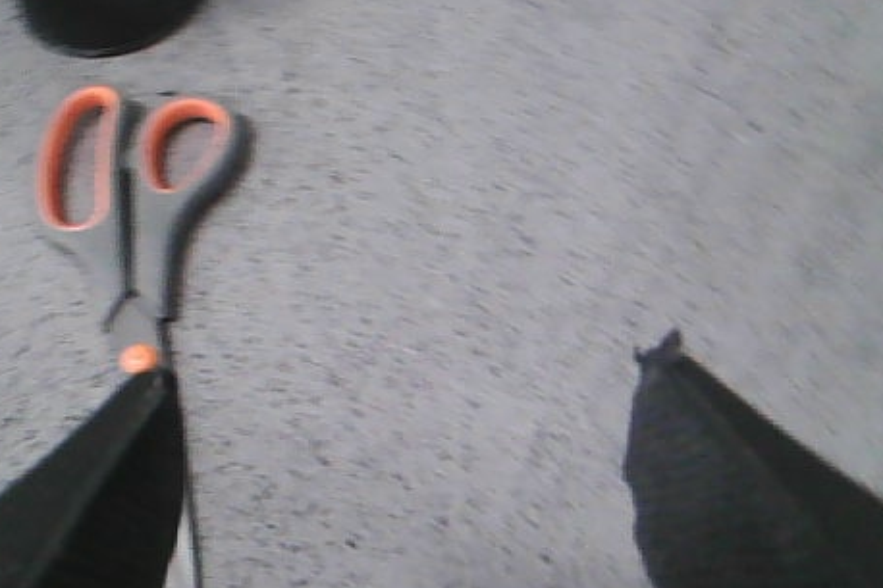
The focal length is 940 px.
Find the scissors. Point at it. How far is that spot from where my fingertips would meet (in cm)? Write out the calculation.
Where the fingertips would meet: pixel (415, 429), depth ≈ 11.7 cm
Scissors: pixel (130, 240), depth ≈ 33.2 cm
Ahead = object depth - fingertip depth = 33.2 - 11.7 = 21.5 cm
Right of the fingertips ≈ -9.9 cm
Down from the fingertips ≈ -0.8 cm
Distance = √(ahead² + right² + down²) = √(21.5² + (-9.9)² + (-0.8)²) = 23.7 cm
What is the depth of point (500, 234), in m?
0.33
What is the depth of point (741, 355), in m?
0.30
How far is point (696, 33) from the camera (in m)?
0.39
